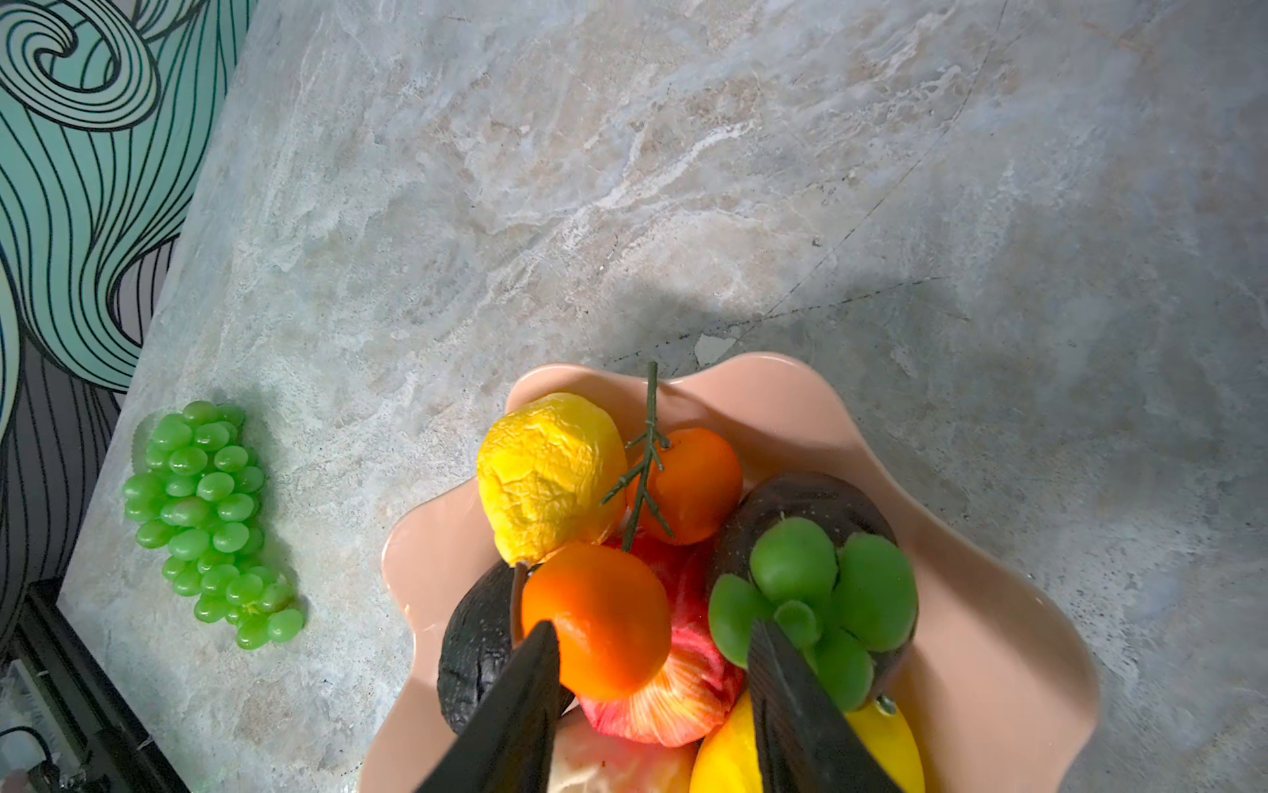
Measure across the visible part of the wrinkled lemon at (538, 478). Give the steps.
Actual span ≈ 5.1 cm
Opposite edges: (481, 496), (624, 453)
Apparent span = √((624 - 481)² + (496 - 453)²) = 149 px
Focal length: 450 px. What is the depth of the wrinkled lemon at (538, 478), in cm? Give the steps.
Depth = focal length · actual span / apparent span = 450 · 5.1 / 149 = 15.4 cm
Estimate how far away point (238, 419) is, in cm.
35.0
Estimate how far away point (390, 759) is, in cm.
18.7
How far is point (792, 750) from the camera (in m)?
0.07
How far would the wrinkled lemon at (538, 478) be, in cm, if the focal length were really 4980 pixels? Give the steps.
Depth = focal length · actual span / apparent span = 4980 · 5.1 / 149 = 170.5 cm
